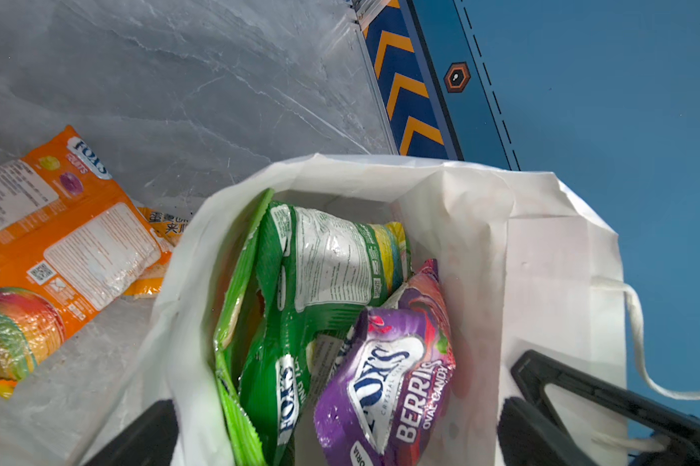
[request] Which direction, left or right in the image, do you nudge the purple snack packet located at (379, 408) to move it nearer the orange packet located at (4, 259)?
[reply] Left.
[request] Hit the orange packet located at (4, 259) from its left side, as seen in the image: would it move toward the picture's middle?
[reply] Yes.
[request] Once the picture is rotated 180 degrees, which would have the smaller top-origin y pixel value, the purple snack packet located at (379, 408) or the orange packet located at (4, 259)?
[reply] The purple snack packet.
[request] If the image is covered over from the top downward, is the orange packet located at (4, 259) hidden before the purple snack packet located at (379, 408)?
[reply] Yes.
